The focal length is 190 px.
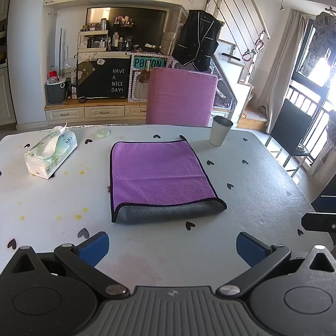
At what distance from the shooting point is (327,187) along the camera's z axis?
94.5cm

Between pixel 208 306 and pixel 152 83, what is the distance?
78.96 inches

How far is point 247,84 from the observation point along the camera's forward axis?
2251 mm

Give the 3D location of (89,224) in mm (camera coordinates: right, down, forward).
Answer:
(-183, 127, 405)

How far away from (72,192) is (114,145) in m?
0.227

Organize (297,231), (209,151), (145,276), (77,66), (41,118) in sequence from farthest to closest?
(41,118), (77,66), (209,151), (297,231), (145,276)

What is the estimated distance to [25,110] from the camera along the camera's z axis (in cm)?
176.3

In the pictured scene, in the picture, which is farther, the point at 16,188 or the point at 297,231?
the point at 297,231

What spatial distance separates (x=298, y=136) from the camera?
5.037 ft

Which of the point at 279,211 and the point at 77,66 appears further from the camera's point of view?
the point at 77,66

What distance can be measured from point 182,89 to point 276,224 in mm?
1744

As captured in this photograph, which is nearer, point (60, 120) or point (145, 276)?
point (145, 276)

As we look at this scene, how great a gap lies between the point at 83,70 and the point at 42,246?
2045 mm

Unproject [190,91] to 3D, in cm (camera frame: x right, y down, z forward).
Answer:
(23.1, -82.7, 195.7)

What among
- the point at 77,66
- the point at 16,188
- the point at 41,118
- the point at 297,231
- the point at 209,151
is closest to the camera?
the point at 16,188

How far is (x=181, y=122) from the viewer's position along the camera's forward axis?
2143 millimetres

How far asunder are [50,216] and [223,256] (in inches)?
16.82

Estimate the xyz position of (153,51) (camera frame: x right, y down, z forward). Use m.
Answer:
(-0.185, -1.426, 2.028)

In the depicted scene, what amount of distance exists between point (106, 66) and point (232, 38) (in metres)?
1.445

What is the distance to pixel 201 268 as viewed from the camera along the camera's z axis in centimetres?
36.8

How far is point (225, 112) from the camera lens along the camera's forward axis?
8.322 ft

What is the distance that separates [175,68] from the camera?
1.935 meters

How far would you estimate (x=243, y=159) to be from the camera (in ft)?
2.352
